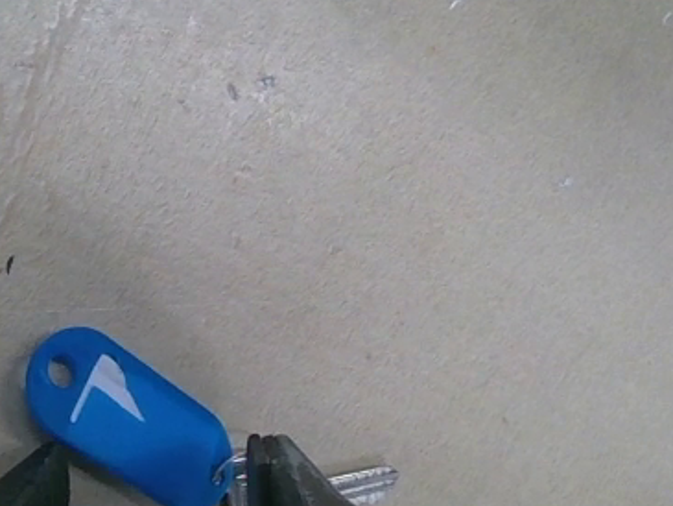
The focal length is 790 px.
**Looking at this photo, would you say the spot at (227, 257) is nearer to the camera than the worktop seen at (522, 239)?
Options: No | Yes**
Yes

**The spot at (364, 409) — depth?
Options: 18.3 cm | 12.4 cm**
18.3 cm

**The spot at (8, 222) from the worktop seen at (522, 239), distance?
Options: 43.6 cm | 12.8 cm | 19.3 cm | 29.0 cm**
12.8 cm

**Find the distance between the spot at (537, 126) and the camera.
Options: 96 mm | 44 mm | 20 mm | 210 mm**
210 mm

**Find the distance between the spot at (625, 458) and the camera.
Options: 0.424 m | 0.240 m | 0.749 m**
0.240 m

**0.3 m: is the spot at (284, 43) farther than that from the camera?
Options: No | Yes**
No

